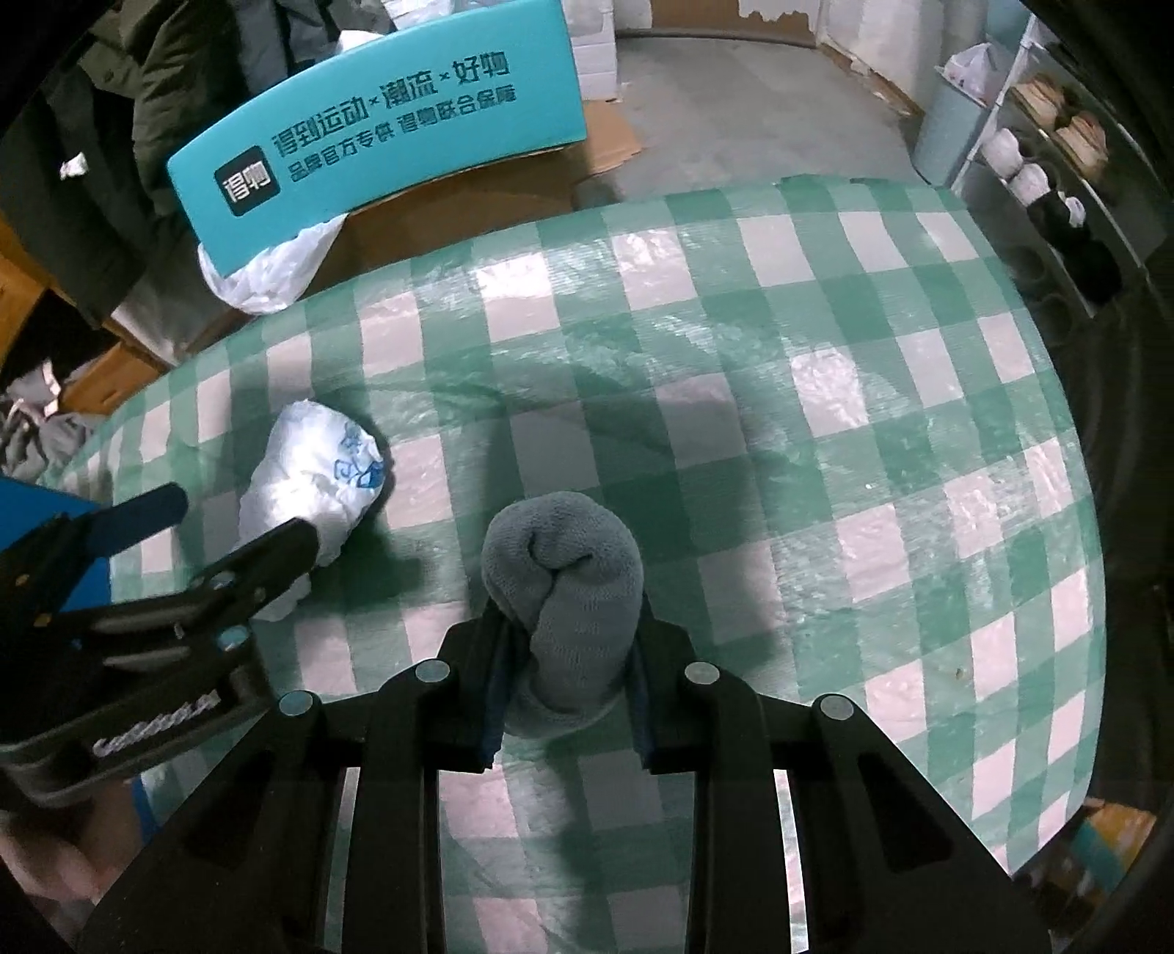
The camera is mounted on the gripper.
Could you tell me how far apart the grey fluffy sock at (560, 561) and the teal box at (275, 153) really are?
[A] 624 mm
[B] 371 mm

B

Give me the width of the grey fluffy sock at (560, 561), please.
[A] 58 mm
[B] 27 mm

B

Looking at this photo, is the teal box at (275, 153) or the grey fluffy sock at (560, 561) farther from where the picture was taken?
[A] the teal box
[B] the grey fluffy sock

A

